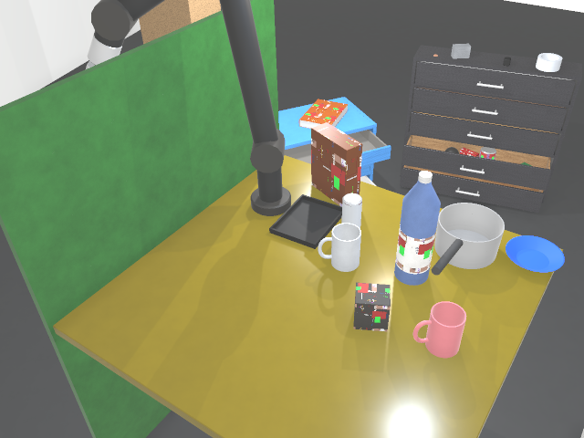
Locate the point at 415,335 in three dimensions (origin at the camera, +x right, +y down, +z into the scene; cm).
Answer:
(27.4, 25.8, 125.2)

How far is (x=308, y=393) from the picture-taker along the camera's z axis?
3.939 ft

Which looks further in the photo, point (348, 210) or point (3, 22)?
point (3, 22)

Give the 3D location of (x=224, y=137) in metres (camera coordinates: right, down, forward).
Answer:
(-0.203, -0.244, 1.688)

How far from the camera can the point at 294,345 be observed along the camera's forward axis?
1.30 meters

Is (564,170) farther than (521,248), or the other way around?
(564,170)

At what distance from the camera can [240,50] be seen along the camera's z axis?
1.40m

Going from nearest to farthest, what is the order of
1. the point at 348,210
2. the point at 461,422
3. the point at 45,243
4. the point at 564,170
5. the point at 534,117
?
the point at 461,422
the point at 45,243
the point at 348,210
the point at 534,117
the point at 564,170

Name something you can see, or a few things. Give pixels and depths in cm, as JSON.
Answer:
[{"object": "box", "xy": [371, 307], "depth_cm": 128.5}, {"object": "pot", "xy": [468, 228], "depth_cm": 160.8}]

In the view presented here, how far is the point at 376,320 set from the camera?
131.0 centimetres

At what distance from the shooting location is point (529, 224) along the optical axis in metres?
2.71

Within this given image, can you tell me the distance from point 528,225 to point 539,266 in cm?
131.4

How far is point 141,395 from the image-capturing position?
5.834ft

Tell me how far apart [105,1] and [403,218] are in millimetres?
873

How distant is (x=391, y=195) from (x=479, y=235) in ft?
0.99

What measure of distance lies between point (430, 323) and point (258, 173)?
26.62 inches

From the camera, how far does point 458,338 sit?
48.68 inches

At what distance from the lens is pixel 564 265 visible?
2.48m
